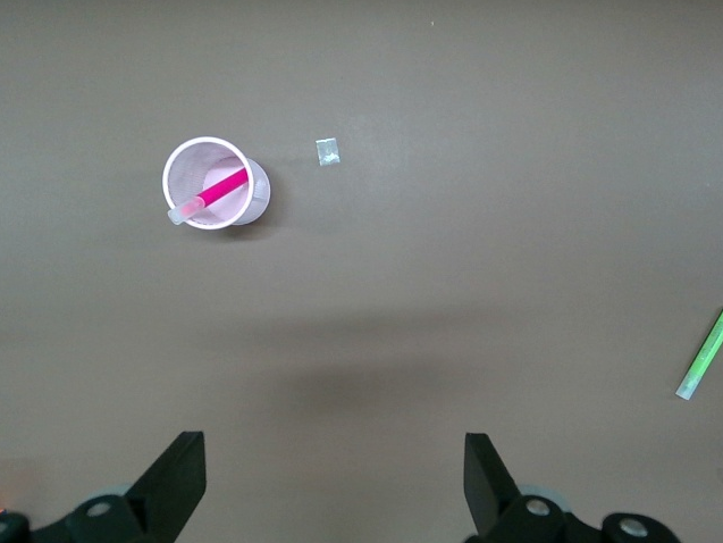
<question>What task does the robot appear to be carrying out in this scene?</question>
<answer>The robot appears to be placing markers into a cup.</answer>
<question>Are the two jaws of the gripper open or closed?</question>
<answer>Open, with nothing between them</answer>
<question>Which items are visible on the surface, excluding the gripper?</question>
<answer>White cup, pink marker, green marker, small pale scrap</answer>
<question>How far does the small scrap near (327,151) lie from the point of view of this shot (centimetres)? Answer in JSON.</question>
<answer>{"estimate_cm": 52.1}</answer>
